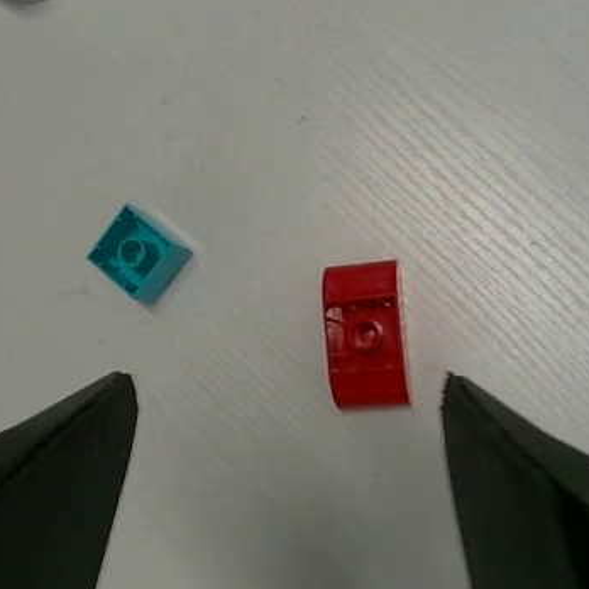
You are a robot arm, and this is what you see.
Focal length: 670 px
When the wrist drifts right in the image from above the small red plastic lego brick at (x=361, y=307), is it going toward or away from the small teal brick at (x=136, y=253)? away from
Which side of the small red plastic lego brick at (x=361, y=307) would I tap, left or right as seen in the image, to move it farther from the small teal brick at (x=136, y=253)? left
